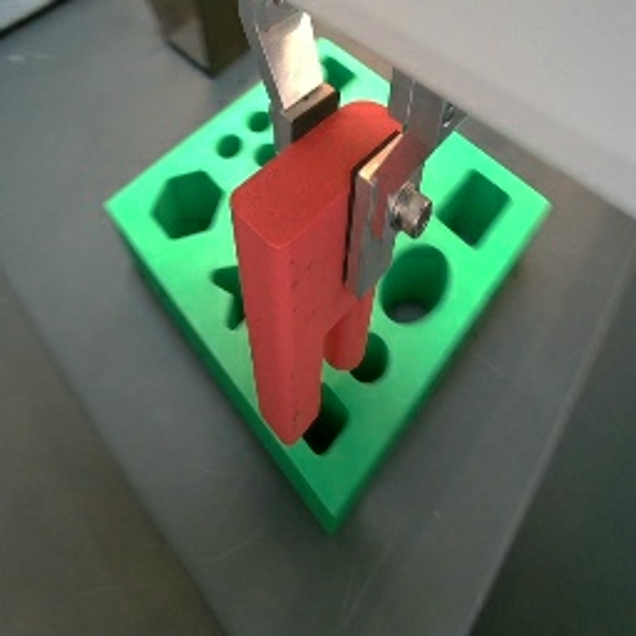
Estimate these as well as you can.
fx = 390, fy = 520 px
The offset in depth of point (257, 140) relative to point (619, 515) is 0.127 m.
The z-distance from the camera to point (137, 560) is 0.212 m.
Comparing point (217, 455) with point (267, 187), the object at greater depth is point (217, 455).
As far as I can tell, point (495, 530) is 0.239 m from the camera.
From where the picture was taken, point (145, 478) is about 0.253 m away.
